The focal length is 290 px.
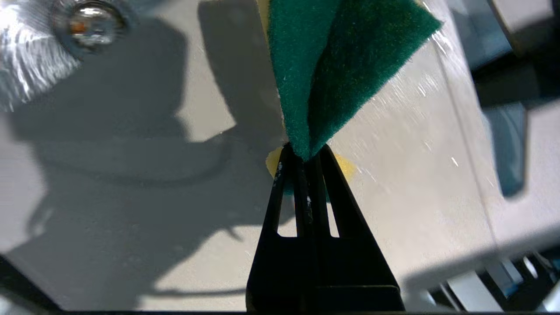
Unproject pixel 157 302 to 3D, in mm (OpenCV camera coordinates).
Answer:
(-132, 150, 302)

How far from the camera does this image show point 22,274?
263 millimetres

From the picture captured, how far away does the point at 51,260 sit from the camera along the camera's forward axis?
271 millimetres

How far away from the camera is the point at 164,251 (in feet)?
0.969

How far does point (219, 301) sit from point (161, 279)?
0.068 m

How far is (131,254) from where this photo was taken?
290 mm

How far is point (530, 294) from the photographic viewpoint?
0.461m

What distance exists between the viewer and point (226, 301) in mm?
316

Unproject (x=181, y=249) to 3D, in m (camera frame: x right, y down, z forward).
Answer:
(-0.101, 0.089, 0.288)

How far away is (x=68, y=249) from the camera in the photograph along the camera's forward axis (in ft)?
0.903

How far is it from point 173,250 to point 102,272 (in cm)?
7.4

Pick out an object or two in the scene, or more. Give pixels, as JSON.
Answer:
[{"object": "sponge", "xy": [332, 65]}]

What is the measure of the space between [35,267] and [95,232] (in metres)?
0.056

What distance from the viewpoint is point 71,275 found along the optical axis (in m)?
0.278

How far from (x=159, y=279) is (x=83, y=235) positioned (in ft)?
0.284
